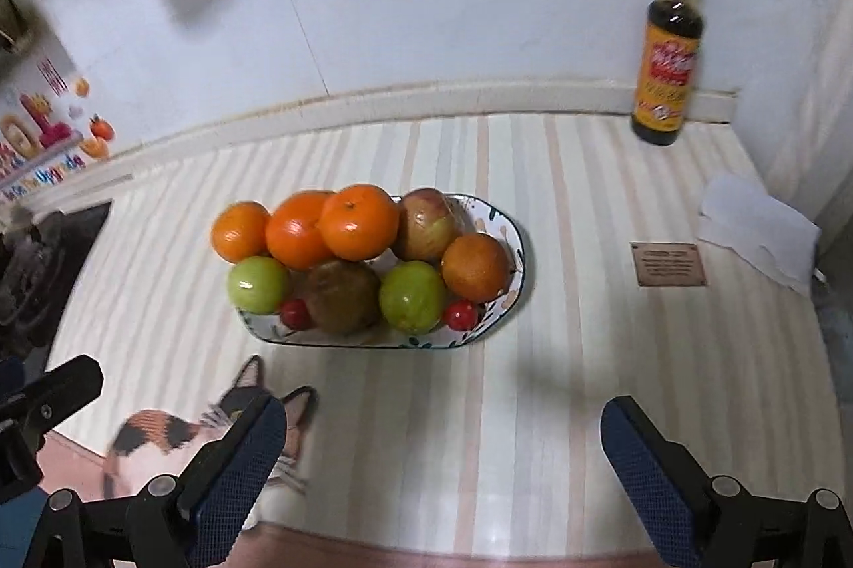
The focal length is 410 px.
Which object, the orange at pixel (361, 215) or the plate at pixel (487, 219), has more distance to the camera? plate
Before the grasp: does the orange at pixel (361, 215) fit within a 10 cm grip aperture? yes
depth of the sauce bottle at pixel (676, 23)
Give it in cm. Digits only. 29.6
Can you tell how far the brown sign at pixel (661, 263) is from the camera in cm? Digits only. 35.3
